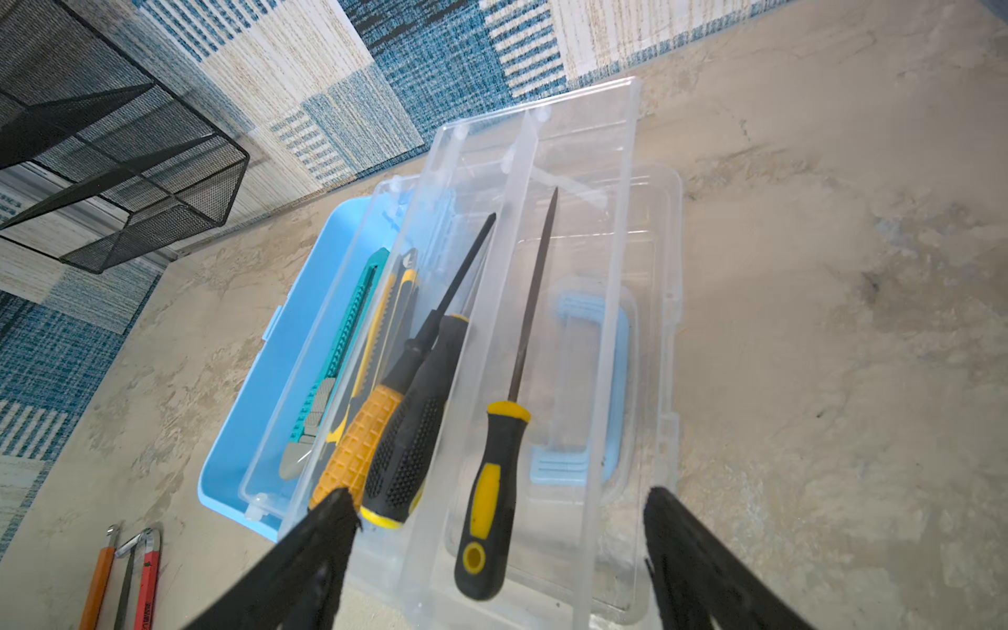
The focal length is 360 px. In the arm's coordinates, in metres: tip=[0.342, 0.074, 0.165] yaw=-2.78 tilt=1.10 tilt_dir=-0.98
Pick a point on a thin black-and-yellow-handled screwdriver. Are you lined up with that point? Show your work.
Thin black-and-yellow-handled screwdriver: at (494, 491)
Spot straight below the gripper: (599, 539)
Offset right in the picture ≈ -0.012 m
Offset up in the picture ≈ 0.010 m
Picture right, in the arm's axes = (cos(yaw), sin(yaw)) = (cos(-2.78), sin(-2.78)) = (-0.935, -0.354)
Picture up, in the arm's axes = (-sin(yaw), cos(yaw)) = (0.354, -0.935)
Move = offset right × picture right + offset up × picture up = -0.012 × (-0.935, -0.354) + 0.010 × (0.354, -0.935) = (0.015, -0.005) m
Goal = tip + move = (0.342, 0.074) + (0.015, -0.005) = (0.357, 0.069) m
Length of the move = √(0.015² + (-0.005)²) = 0.016 m
Lined up (within 0.02 m)? 0.016 < 0.02, so yes
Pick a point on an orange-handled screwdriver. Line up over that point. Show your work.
Orange-handled screwdriver: at (362, 453)
Spot straight below the gripper: (599, 539)
Offset right in the picture ≈ -0.069 m
Offset up in the picture ≈ 0.026 m
Picture right, in the arm's axes = (cos(yaw), sin(yaw)) = (cos(-2.78), sin(-2.78)) = (-0.935, -0.354)
Picture up, in the arm's axes = (-sin(yaw), cos(yaw)) = (0.354, -0.935)
Move = offset right × picture right + offset up × picture up = -0.069 × (-0.935, -0.354) + 0.026 × (0.354, -0.935) = (0.074, 0.000) m
Goal = tip + move = (0.342, 0.074) + (0.074, 0.000) = (0.416, 0.074) m
Length of the move = √(0.074² + 0.000²) = 0.074 m
Lined up before moving (within 0.02 m)? 0.074 ≥ 0.02, so no
